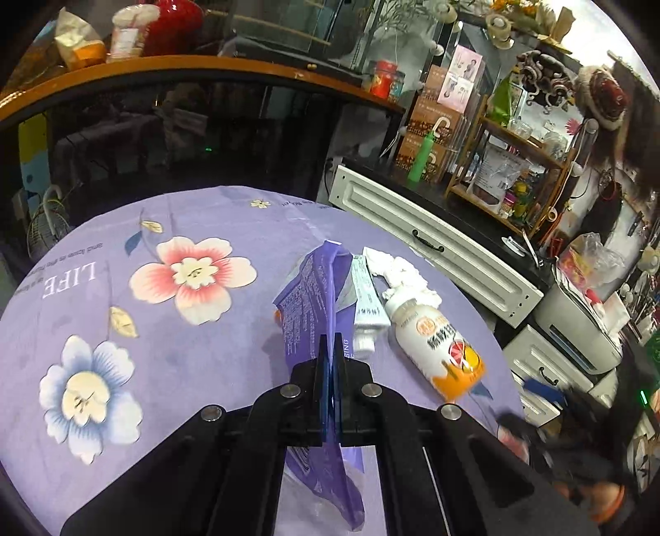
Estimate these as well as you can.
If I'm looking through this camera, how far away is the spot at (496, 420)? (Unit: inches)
9.0 inches from the camera.

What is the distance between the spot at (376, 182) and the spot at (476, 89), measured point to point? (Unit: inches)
Roughly 22.8 inches in a straight line.

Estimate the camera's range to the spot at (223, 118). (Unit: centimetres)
Depth: 120.5 centimetres.

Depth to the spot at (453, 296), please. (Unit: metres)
0.400 metres.

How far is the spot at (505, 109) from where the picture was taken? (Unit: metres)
Roughly 0.532 metres.

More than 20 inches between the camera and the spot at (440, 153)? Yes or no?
Yes.

